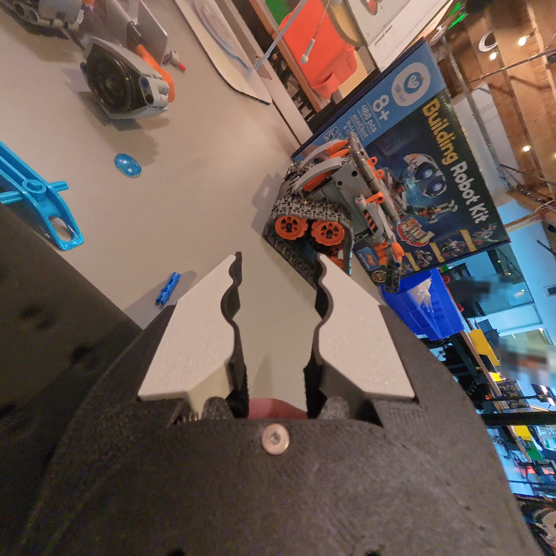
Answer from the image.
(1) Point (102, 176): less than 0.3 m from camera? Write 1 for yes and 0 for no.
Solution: 1
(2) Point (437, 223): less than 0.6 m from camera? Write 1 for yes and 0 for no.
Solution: 1
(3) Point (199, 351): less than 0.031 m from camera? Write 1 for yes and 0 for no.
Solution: 0
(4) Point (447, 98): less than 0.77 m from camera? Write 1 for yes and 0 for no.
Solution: 1
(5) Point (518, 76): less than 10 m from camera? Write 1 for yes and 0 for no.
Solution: 1
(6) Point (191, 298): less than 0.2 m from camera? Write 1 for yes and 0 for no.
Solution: 1
